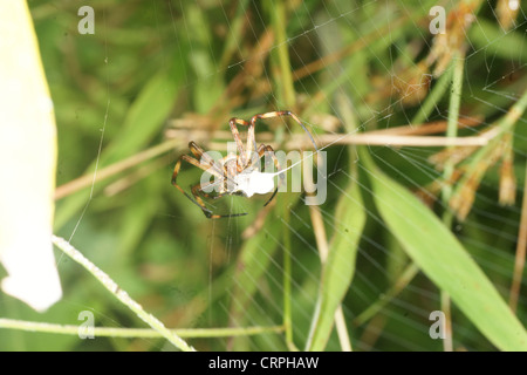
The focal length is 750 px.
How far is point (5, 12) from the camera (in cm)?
16.1
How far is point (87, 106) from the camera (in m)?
0.192
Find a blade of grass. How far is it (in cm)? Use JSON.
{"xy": [337, 265], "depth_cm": 15.8}
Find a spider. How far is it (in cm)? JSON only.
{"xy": [235, 166], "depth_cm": 16.9}
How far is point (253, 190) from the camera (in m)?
0.170
